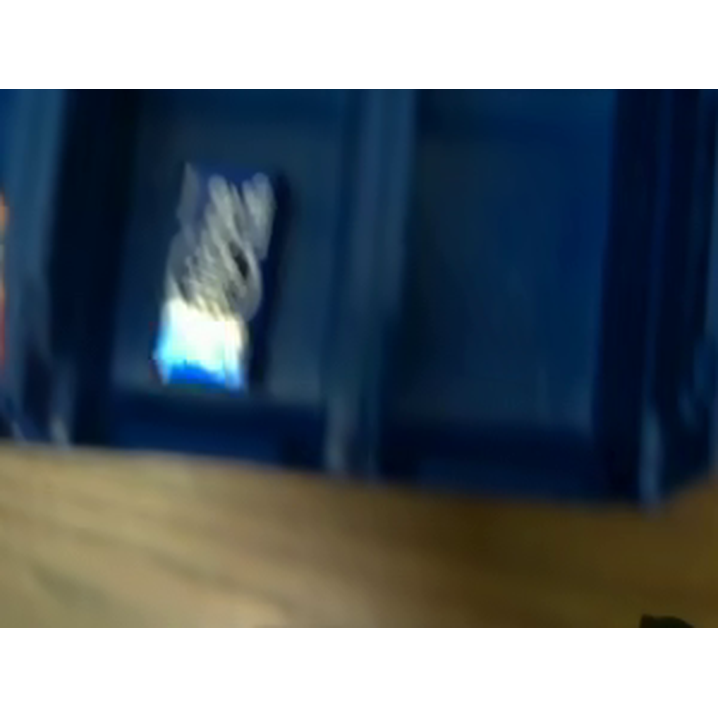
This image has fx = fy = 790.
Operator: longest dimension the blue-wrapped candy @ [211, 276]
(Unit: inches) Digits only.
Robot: 2.9
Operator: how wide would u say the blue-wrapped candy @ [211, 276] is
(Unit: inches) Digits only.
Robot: 1.5
